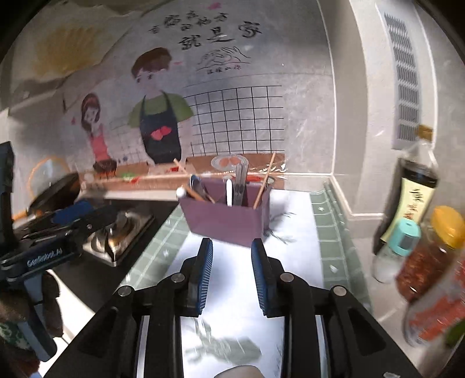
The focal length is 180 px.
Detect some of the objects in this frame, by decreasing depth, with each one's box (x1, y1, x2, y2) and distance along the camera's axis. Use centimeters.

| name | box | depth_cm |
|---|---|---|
| metal spoon | [189, 175, 215, 203] | 40.1 |
| gas stove | [82, 207, 153, 267] | 38.2 |
| purple utensil box | [179, 179, 272, 247] | 33.1 |
| gas stove | [53, 198, 178, 312] | 29.2 |

